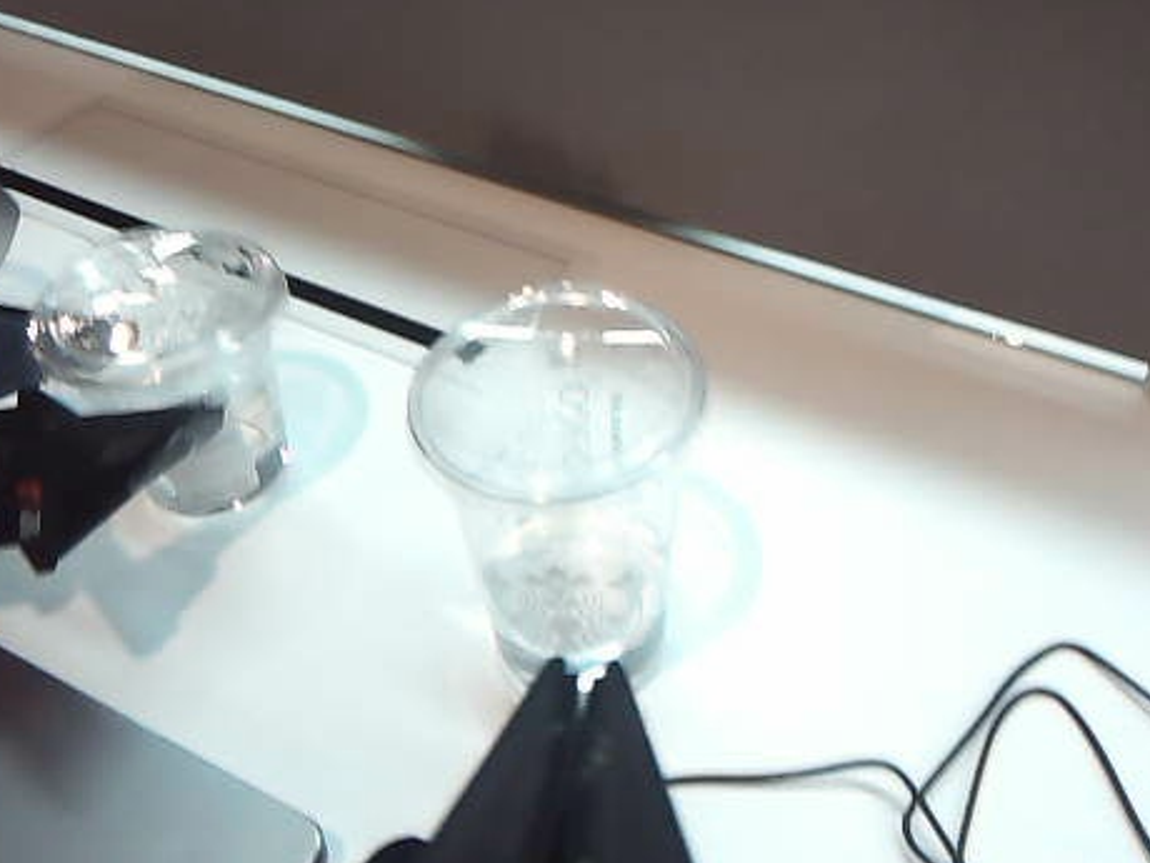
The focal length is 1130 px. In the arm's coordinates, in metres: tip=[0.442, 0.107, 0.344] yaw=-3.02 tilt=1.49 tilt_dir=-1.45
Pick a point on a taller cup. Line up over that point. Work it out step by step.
Taller cup: at (556, 474)
Spot straight below the gripper: below the picture
Offset right in the picture ≈ -0.032 m
Offset up in the picture ≈ 0.182 m
Picture right, in the arm's axes = (cos(yaw), sin(yaw)) = (cos(-3.02), sin(-3.02)) = (-0.993, -0.121)
Picture up, in the arm's axes = (-sin(yaw), cos(yaw)) = (0.121, -0.993)
Move = offset right × picture right + offset up × picture up = -0.032 × (-0.993, -0.121) + 0.182 × (0.121, -0.993) = (0.054, -0.177) m
Target = tip + move = (0.442, 0.107) + (0.054, -0.177) = (0.496, -0.070) m
Length of the move = √(0.054² + (-0.177)²) = 0.185 m
Already lined up (within 0.02 m)? 0.185 ≥ 0.02, so no
